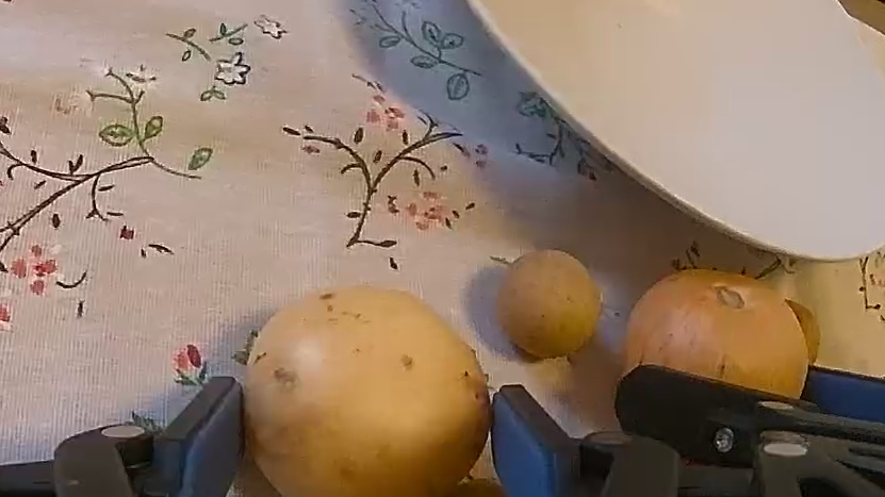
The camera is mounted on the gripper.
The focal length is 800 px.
If the gripper is at the image centre, which way, right or left, must it move in the image to get away from the white ribbed plate at (648,0)? -> left
Moving sideways, through which edge could the white ribbed plate at (648,0) leave the frame only after the longer trip: left or right? -> left
